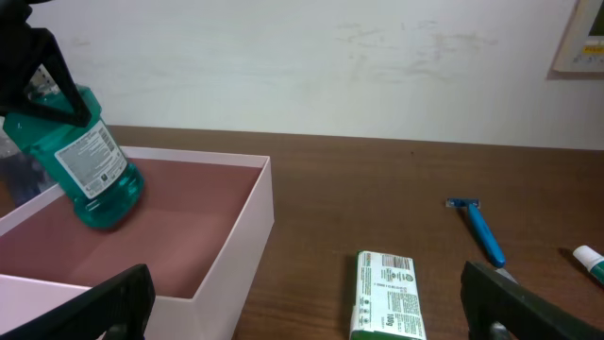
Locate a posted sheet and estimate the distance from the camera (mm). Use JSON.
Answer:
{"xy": [588, 38], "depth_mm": 480}

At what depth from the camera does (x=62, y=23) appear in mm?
593

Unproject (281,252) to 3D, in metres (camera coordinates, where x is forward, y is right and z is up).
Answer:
(0.344, -0.020, -0.094)

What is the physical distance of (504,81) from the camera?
54.3 cm

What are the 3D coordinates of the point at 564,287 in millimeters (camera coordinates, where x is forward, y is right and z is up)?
(299, 262, -117)

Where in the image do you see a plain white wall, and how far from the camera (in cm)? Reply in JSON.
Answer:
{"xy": [329, 65], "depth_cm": 57.2}

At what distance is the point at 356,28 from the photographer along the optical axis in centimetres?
53.7

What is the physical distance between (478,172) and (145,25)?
2.144ft

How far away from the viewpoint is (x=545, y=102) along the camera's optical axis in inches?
21.61

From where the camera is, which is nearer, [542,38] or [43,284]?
[43,284]

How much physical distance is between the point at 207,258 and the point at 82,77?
55.8cm

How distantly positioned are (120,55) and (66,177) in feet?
1.423

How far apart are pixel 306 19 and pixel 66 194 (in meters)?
0.448

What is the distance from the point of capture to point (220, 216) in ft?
1.297

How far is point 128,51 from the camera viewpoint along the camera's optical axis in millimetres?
604

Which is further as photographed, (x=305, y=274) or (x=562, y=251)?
(x=562, y=251)

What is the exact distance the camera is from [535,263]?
1.075 feet

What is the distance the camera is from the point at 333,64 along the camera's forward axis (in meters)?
0.570

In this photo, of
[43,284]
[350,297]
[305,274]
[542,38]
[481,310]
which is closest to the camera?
[481,310]
